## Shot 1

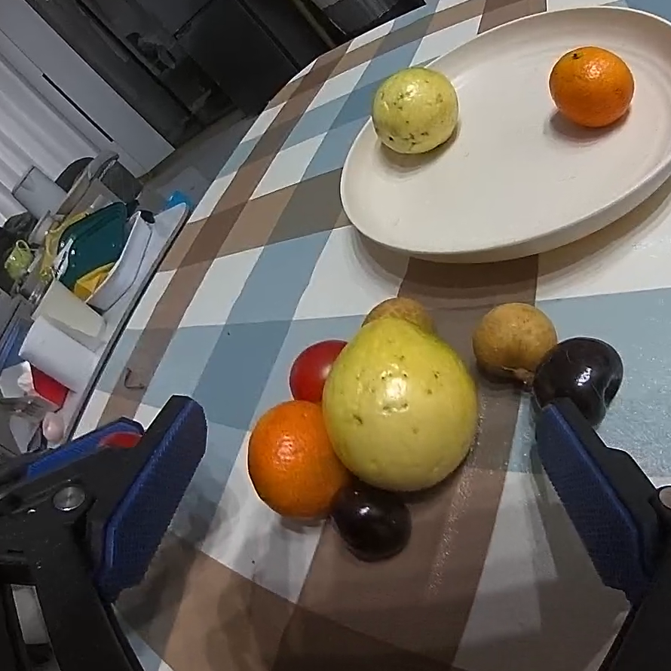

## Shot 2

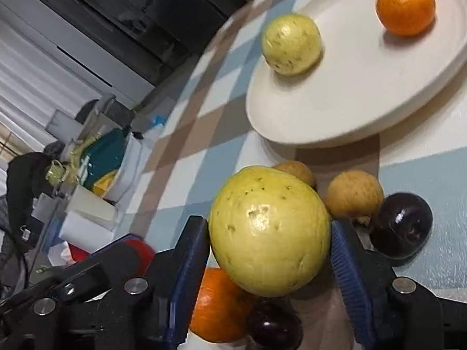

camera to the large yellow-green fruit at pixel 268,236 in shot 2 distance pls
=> Somewhere near 4.2 inches.
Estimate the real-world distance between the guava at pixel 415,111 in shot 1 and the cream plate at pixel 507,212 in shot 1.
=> I'd say 3.0 inches.
